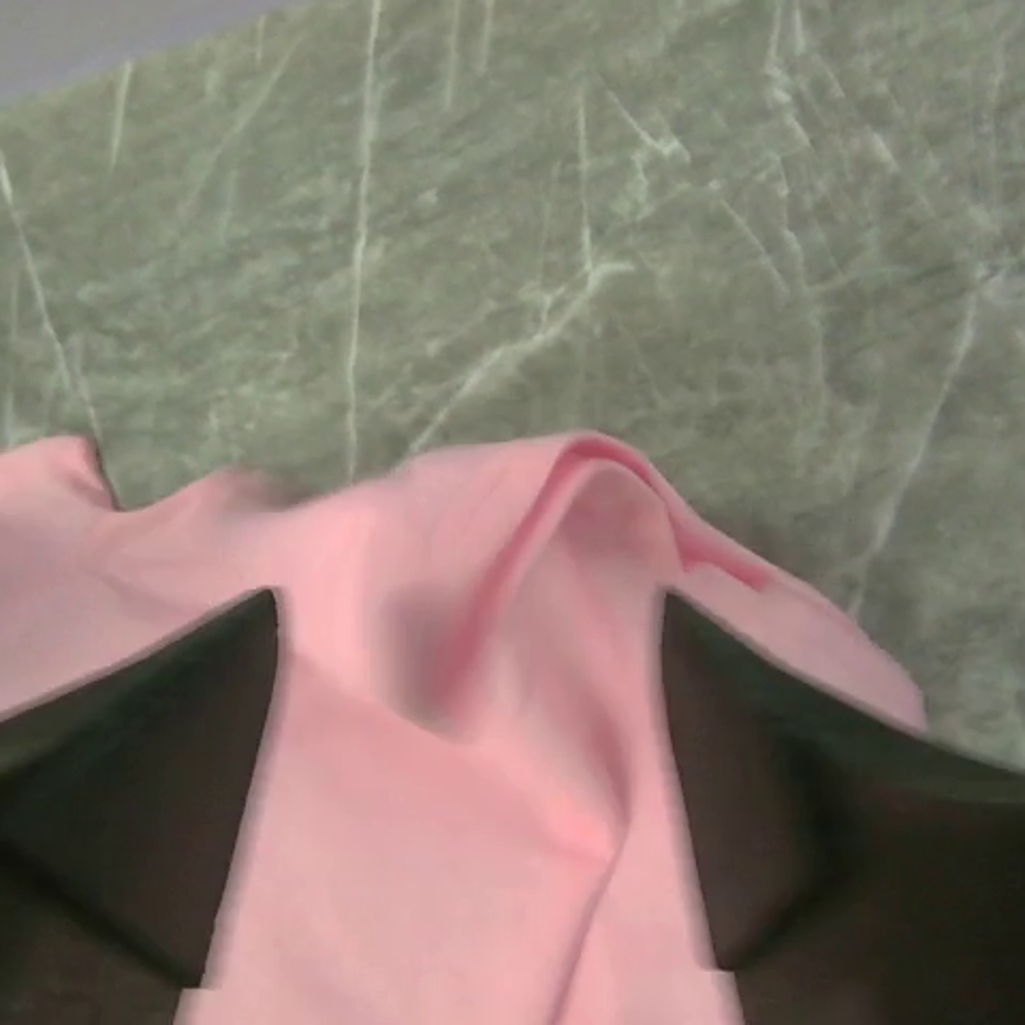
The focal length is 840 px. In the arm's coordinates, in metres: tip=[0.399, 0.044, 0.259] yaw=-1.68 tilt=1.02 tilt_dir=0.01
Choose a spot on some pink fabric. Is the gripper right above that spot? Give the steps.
Pink fabric: at (466, 859)
Spot straight below the gripper: (584, 619)
Offset right in the image ≈ -0.055 m
Offset up in the image ≈ -0.106 m
Image right, in the arm's axes = (cos(yaw), sin(yaw)) = (cos(-1.68), sin(-1.68)) = (-0.109, -0.994)
Image up, in the arm's axes = (-sin(yaw), cos(yaw)) = (0.994, -0.109)
Move = offset right × image right + offset up × image up = -0.055 × (-0.109, -0.994) + (-0.106) × (0.994, -0.109) = (-0.099, 0.066) m
Goal = tip + move = (0.399, 0.044) + (-0.099, 0.066) = (0.300, 0.110) m
Distance to move = √((-0.099)² + 0.066²) = 0.119 m
Lined up (within 0.02 m)? 0.119 ≥ 0.02, so no
